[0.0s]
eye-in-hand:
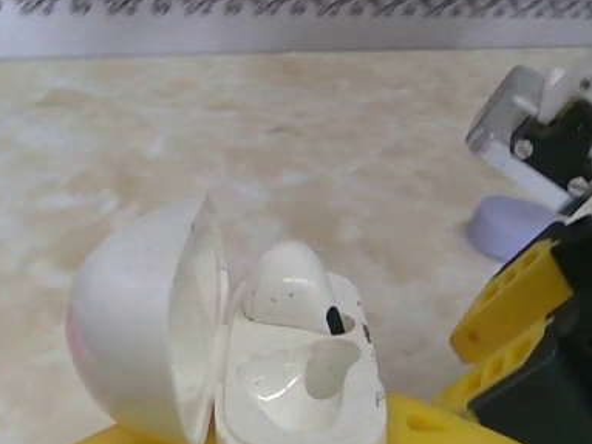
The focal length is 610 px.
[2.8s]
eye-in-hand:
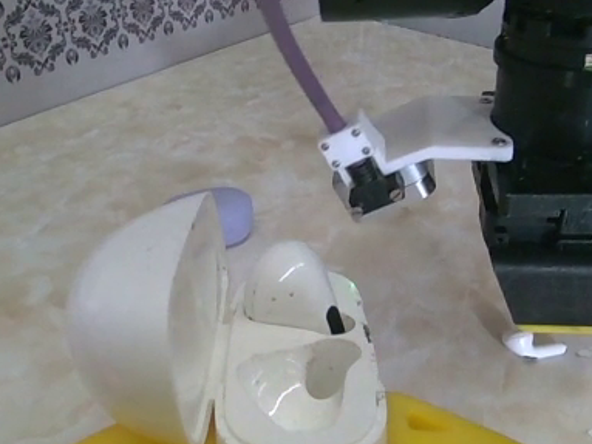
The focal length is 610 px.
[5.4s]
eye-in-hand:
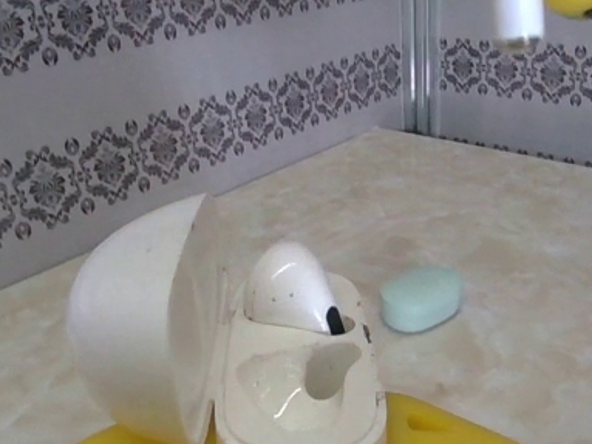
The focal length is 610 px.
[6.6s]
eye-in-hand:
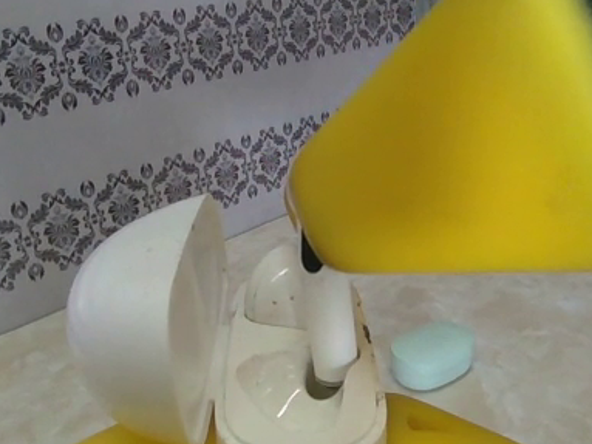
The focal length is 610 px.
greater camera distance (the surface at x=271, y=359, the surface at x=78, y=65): the surface at x=78, y=65
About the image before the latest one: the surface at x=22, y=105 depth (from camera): 48 cm
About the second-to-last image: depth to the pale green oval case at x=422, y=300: 40 cm
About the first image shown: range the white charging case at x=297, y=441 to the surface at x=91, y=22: 44 cm
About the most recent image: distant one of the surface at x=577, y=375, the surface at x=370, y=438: the surface at x=577, y=375
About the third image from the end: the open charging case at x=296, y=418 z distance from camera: 7 cm
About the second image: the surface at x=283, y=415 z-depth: 7 cm
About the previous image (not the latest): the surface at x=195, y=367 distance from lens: 7 cm
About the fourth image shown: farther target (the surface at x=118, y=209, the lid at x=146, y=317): the surface at x=118, y=209
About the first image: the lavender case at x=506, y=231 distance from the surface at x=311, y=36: 27 cm
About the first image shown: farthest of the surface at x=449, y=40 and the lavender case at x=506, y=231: the surface at x=449, y=40
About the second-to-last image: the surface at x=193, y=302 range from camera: 8 cm
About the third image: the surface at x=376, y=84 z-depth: 80 cm
